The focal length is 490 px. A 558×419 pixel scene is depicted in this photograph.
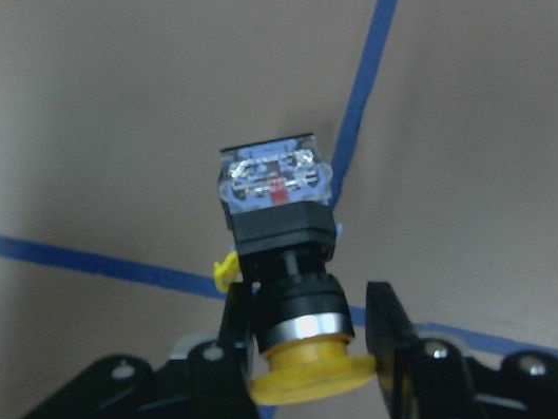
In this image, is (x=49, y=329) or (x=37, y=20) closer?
(x=37, y=20)

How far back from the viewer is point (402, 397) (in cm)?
11.9

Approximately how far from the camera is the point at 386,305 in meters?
0.139

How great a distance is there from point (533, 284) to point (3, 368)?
27.2 cm

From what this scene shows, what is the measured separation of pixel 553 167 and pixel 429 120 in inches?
2.90

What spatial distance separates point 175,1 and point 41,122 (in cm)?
8.1

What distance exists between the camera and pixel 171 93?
8.87 inches

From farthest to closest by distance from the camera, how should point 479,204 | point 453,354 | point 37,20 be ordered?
point 479,204 → point 37,20 → point 453,354

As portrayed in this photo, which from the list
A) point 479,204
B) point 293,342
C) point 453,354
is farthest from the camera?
point 479,204

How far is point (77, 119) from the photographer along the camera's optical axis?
0.221 metres

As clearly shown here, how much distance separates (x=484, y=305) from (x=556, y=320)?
4.5 centimetres

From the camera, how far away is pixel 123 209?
0.230 meters

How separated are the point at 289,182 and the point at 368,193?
0.095m

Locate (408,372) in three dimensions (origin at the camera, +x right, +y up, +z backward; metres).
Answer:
(0.029, -0.036, -0.111)

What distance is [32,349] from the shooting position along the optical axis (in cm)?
23.5

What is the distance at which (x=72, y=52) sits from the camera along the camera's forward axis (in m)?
0.217

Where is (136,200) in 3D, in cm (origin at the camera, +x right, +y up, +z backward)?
(-6.7, 0.4, -23.0)

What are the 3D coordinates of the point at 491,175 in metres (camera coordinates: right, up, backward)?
(0.109, 0.017, -0.255)

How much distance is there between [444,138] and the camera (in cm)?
24.8

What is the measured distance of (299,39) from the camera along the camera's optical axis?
230 mm

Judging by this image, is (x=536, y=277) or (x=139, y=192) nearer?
(x=139, y=192)

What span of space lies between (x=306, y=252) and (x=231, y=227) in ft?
0.082

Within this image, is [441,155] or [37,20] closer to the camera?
[37,20]
